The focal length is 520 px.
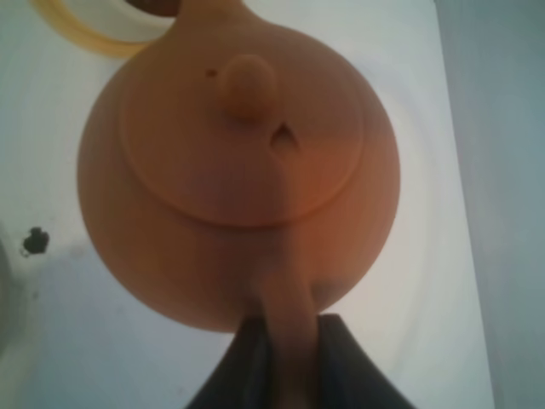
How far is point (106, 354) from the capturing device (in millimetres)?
214

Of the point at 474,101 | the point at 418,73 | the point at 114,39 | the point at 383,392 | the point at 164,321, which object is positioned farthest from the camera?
the point at 474,101

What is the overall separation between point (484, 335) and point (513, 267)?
0.188 ft

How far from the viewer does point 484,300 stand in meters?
0.398

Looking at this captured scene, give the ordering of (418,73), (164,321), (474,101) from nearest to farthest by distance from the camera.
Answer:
1. (164,321)
2. (418,73)
3. (474,101)

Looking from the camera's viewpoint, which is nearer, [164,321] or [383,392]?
[383,392]

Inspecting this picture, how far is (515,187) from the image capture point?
1.250 ft

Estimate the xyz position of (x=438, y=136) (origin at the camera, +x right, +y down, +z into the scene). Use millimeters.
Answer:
(106, -44, 340)

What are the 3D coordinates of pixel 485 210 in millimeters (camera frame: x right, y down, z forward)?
(155, 4, 385)

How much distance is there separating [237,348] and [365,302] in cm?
23.4

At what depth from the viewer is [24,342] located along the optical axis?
19.3 centimetres

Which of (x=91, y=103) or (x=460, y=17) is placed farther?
(x=460, y=17)

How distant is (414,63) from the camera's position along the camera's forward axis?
1.040 ft

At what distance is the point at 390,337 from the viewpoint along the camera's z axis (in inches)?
13.07

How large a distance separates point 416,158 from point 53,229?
0.221m

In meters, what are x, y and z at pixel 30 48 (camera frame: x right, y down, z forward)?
(-0.086, -0.055, 0.184)

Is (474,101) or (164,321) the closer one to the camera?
(164,321)

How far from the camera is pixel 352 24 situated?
0.922 feet

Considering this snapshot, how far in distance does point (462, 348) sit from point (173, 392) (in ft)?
0.792

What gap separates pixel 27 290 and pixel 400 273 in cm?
22.0

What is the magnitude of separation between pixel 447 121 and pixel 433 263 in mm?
95

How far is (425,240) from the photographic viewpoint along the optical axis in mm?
344

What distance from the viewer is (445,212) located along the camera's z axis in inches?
13.98
